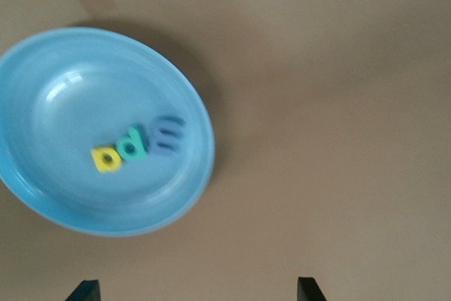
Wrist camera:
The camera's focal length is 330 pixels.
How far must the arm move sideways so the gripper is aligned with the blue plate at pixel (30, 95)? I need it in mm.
Left 153 millimeters
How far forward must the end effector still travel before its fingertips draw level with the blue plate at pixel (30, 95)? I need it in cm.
12.8 centimeters
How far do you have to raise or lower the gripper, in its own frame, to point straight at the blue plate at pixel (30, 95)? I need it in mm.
Up 106 millimeters
